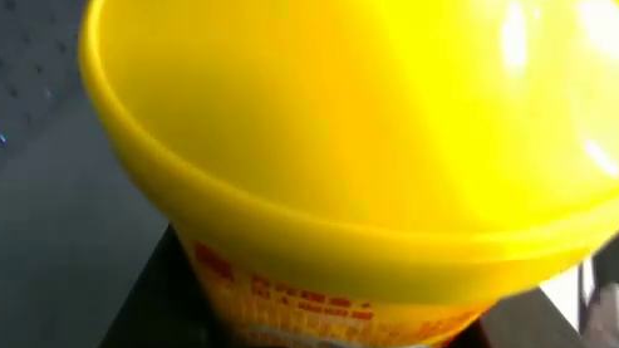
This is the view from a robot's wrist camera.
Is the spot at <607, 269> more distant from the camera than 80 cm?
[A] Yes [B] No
B
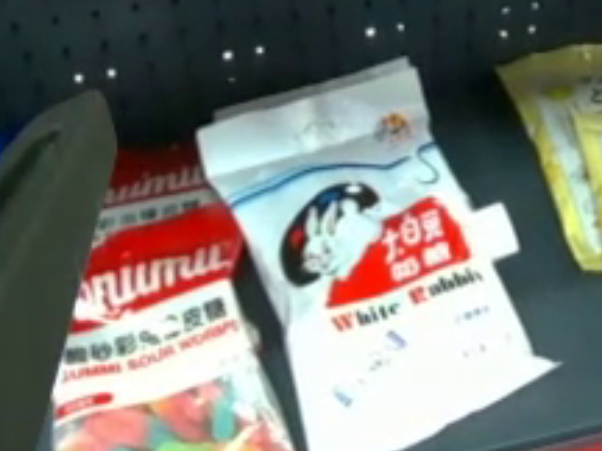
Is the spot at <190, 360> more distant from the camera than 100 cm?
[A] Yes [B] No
B
